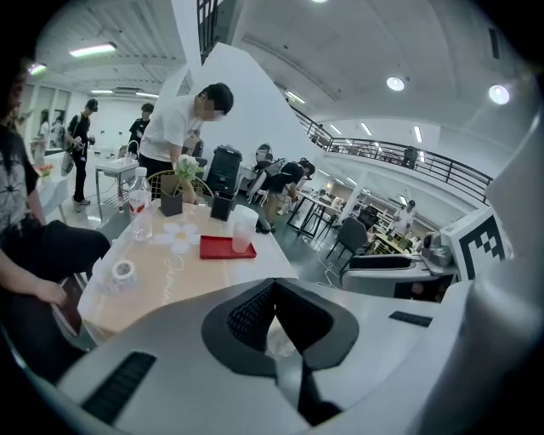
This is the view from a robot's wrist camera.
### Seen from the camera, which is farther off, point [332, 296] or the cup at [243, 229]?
the cup at [243, 229]

